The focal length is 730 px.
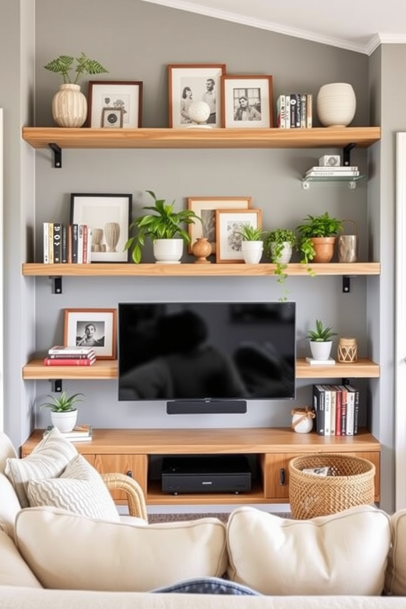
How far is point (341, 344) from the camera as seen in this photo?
4.05m

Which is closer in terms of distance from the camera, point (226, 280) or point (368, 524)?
point (368, 524)

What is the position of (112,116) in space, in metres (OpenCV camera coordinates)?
(-0.50, -1.05, 4.06)

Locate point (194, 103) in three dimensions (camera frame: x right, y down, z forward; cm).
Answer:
(-5, -111, 402)

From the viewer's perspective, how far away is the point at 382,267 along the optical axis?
3914mm

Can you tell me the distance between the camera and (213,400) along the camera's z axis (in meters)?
3.99

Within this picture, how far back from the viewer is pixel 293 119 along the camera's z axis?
3.94 meters

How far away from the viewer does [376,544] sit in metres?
1.39

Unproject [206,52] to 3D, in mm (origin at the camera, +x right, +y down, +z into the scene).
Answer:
(18, -1415, 4112)

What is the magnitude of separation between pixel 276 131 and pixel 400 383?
4.90ft

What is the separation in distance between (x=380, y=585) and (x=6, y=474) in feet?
3.55

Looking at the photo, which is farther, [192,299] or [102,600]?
[192,299]

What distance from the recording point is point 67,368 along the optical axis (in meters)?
3.86

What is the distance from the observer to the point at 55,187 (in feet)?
13.6

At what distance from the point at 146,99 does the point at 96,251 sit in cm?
90

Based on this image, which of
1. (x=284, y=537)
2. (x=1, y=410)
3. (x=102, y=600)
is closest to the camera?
(x=102, y=600)

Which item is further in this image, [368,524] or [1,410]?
[1,410]

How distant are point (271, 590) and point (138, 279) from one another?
2924mm

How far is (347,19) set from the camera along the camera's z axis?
3781mm

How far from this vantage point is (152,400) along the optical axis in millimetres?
3967

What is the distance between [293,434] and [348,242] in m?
1.10

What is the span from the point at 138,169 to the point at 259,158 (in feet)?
2.26

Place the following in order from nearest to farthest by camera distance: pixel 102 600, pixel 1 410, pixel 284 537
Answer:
pixel 102 600
pixel 284 537
pixel 1 410
